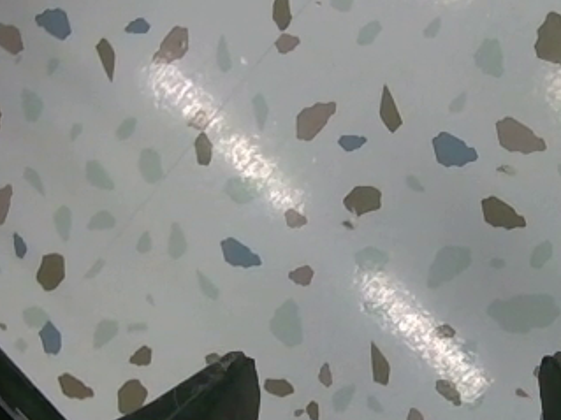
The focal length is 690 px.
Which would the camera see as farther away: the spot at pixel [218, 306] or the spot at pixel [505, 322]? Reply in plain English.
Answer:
Looks like the spot at pixel [218, 306].
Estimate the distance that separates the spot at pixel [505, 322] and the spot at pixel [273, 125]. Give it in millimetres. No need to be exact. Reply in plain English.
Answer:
127 mm
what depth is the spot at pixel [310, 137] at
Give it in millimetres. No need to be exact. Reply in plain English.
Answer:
It's roughly 297 mm from the lens.
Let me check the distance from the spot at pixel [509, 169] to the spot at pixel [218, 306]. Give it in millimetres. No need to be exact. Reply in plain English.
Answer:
About 140 mm apart.
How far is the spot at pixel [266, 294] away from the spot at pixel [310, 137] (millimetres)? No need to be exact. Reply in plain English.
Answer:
Best guess: 70 mm.
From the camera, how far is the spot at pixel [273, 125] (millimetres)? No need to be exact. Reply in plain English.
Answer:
303 mm or so.
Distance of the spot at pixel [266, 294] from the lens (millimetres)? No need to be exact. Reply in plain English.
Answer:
It's roughly 306 mm from the lens.
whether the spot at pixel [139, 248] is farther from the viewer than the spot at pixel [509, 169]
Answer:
yes
